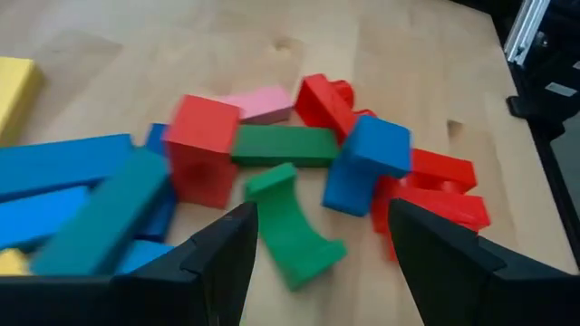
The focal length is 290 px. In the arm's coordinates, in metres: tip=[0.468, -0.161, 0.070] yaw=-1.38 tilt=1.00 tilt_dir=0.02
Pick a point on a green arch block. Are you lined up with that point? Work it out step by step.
Green arch block: at (304, 254)
Going straight down, the gripper lands at: (286, 261)
Error right in the picture ≈ 0.008 m
Error up in the picture ≈ 0.003 m
Picture right, in the arm's axes = (cos(yaw), sin(yaw)) = (cos(-1.38), sin(-1.38)) = (0.190, -0.982)
Picture up, in the arm's axes = (-sin(yaw), cos(yaw)) = (0.982, 0.190)
Move = error right · picture right + error up · picture up = 0.008 · (0.190, -0.982) + 0.003 · (0.982, 0.190) = (0.004, -0.007) m
Goal = tip + move = (0.468, -0.161) + (0.004, -0.007) = (0.472, -0.168) m
Distance to move = √(0.004² + (-0.007)²) = 0.008 m
Lined up (within 0.02 m)? 0.008 < 0.02, so yes
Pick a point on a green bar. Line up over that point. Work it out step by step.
Green bar: at (270, 145)
Going straight down, the gripper lands at: (286, 261)
Error right in the picture ≈ -0.012 m
Error up in the picture ≈ 0.076 m
Picture right, in the arm's axes = (cos(yaw), sin(yaw)) = (cos(-1.38), sin(-1.38)) = (0.190, -0.982)
Picture up, in the arm's axes = (-sin(yaw), cos(yaw)) = (0.982, 0.190)
Move = error right · picture right + error up · picture up = -0.012 · (0.190, -0.982) + 0.076 · (0.982, 0.190) = (0.072, 0.026) m
Goal = tip + move = (0.468, -0.161) + (0.072, 0.026) = (0.540, -0.135) m
Distance to move = √(0.072² + 0.026²) = 0.077 m
Lined up to begin with (within 0.02 m)? 0.077 ≥ 0.02, so no
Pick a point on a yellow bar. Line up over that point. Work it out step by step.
Yellow bar: at (21, 76)
Going straight down, the gripper lands at: (286, 261)
Error right in the picture ≈ -0.169 m
Error up in the picture ≈ 0.103 m
Picture right, in the arm's axes = (cos(yaw), sin(yaw)) = (cos(-1.38), sin(-1.38)) = (0.190, -0.982)
Picture up, in the arm's axes = (-sin(yaw), cos(yaw)) = (0.982, 0.190)
Move = error right · picture right + error up · picture up = -0.169 · (0.190, -0.982) + 0.103 · (0.982, 0.190) = (0.069, 0.186) m
Goal = tip + move = (0.468, -0.161) + (0.069, 0.186) = (0.537, 0.025) m
Distance to move = √(0.069² + 0.186²) = 0.198 m
Lined up to begin with (within 0.02 m)? 0.198 ≥ 0.02, so no
